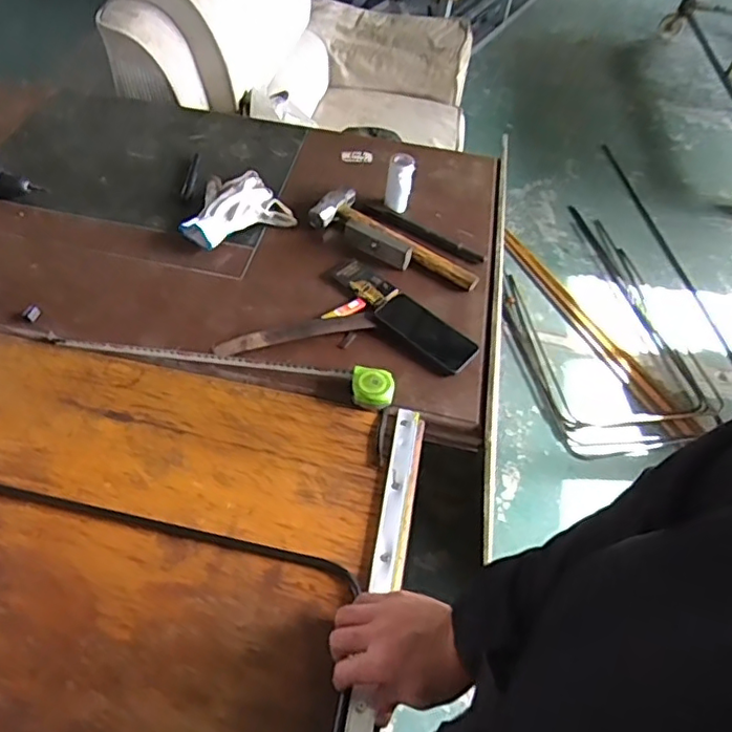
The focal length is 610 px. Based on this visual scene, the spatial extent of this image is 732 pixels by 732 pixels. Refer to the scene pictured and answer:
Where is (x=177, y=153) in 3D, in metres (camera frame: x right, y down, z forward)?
(-0.377, -0.425, 1.190)

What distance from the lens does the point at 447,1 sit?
250.3cm

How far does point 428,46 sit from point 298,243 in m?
1.42

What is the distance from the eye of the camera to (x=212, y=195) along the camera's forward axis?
3.467 ft

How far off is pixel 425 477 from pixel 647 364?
2.898 feet

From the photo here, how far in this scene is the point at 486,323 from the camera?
991mm

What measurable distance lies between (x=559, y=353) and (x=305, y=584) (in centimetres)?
144.1

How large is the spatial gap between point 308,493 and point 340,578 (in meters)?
0.11

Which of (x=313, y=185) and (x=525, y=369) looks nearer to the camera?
(x=313, y=185)

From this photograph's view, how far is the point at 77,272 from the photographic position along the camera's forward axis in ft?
3.12

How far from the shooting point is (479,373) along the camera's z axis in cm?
90.8

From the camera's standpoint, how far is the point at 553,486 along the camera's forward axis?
1.66 m

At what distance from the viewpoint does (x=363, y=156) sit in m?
1.22

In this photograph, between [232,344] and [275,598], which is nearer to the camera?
[275,598]

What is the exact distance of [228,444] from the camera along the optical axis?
2.614 ft

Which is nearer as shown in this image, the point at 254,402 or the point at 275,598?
the point at 275,598

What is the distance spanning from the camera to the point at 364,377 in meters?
0.84

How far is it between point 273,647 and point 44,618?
24.8 cm

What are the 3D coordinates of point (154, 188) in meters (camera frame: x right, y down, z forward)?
(-0.391, -0.329, 1.102)

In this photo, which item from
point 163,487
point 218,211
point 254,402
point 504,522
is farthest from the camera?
point 504,522

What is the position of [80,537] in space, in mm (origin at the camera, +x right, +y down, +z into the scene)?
(-333, 200, 707)

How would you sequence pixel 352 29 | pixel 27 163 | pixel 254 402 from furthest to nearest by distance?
pixel 352 29 > pixel 27 163 > pixel 254 402

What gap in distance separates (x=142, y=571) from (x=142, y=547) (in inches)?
1.05
